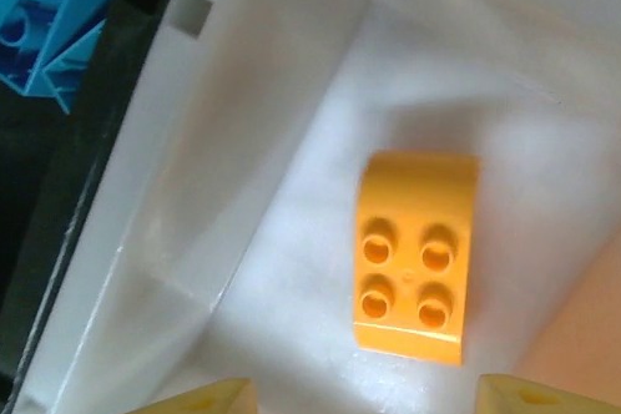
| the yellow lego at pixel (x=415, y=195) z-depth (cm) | 13 |
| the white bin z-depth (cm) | 13 |
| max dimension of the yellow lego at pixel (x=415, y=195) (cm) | 6 |
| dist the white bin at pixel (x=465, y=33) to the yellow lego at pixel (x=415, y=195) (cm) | 5 |
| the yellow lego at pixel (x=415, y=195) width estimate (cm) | 3 |
